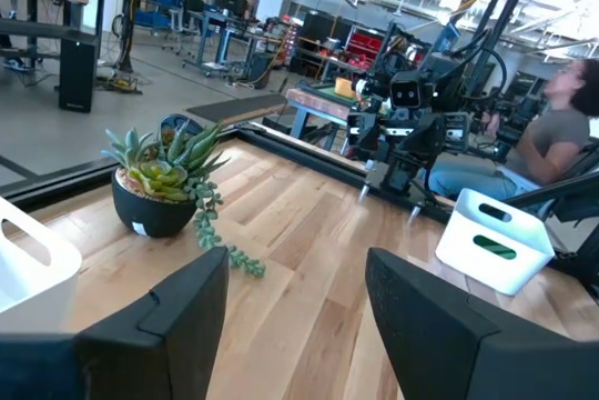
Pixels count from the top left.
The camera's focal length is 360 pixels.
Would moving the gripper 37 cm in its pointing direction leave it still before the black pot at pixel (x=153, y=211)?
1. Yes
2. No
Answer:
2
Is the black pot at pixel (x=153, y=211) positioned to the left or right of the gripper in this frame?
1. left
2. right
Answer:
1
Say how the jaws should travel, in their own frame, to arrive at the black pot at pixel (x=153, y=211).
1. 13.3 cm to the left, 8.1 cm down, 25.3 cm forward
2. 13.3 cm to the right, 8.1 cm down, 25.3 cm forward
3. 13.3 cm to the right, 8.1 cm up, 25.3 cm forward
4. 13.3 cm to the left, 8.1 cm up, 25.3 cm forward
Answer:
1
